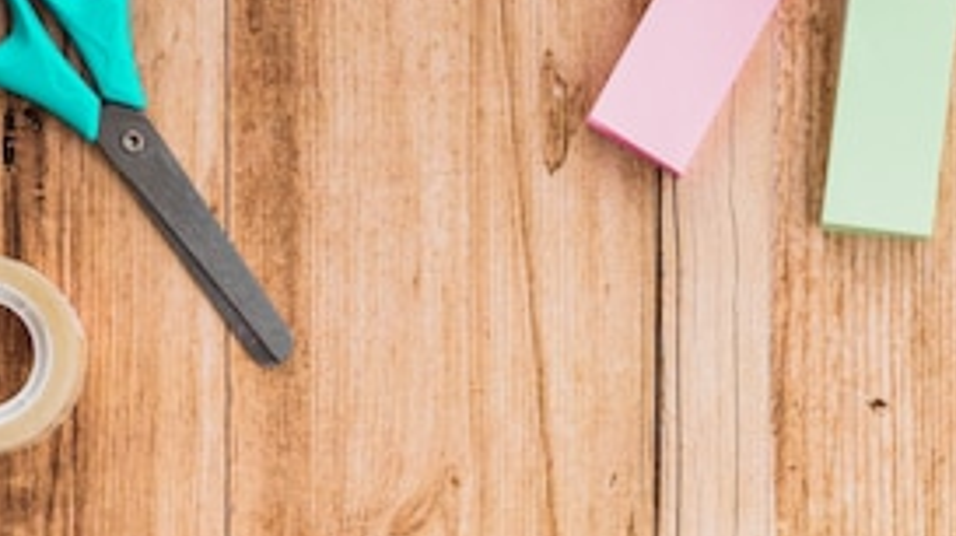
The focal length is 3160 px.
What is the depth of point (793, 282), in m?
0.726
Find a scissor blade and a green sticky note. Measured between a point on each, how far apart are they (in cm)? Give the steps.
Scissor blade: at (194, 232), depth ≈ 71.2 cm
Green sticky note: at (894, 61), depth ≈ 71.3 cm
Difference across the image ≈ 16.3 cm
Depth difference = 71.3 - 71.2 = 0.1 cm
Straight-line distance = √(difference across the image² + depth difference²) = √(16.3² + 0.1²) = 16.3 cm
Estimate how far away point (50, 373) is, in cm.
69.5
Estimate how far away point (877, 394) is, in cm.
72.8
